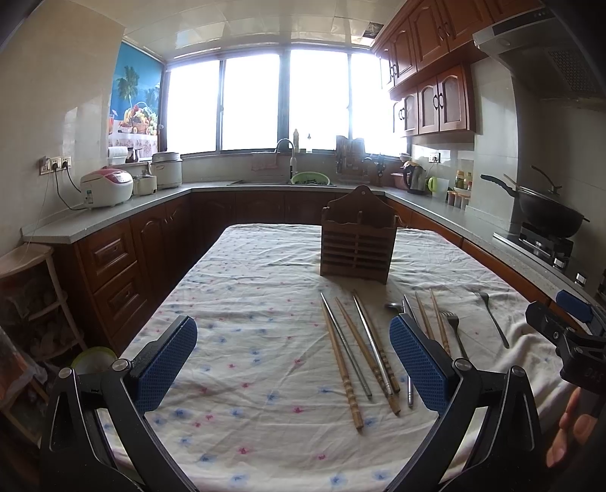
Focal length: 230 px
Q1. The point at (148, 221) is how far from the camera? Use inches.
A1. around 43.5 inches

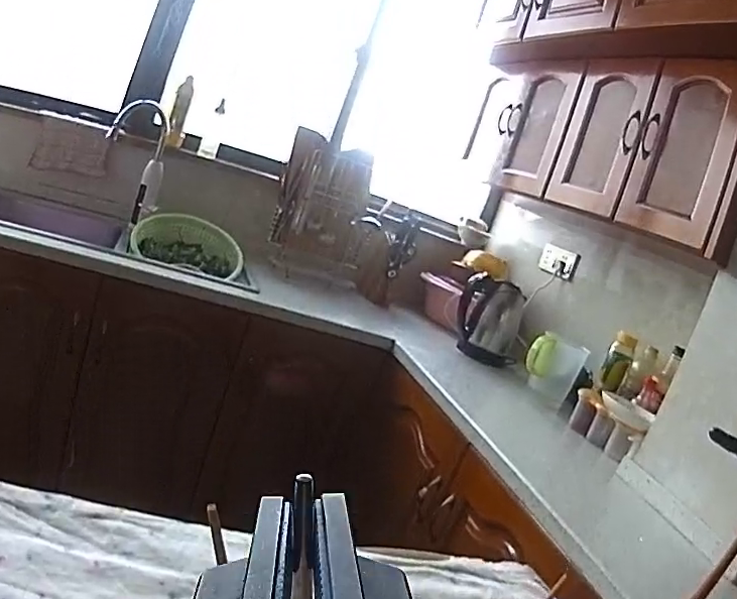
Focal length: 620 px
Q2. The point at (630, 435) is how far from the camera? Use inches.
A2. around 47.0 inches

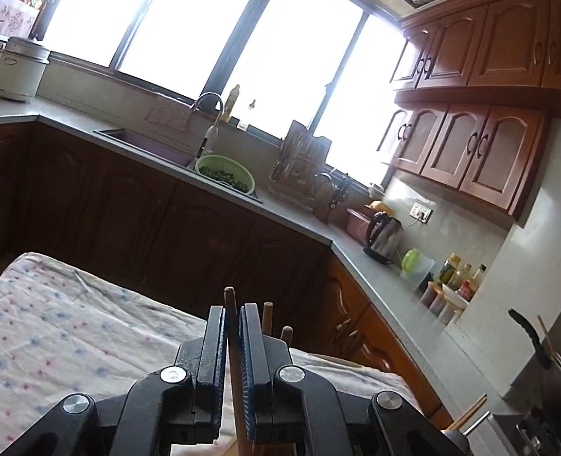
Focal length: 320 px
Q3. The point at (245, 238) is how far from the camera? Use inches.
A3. around 52.3 inches

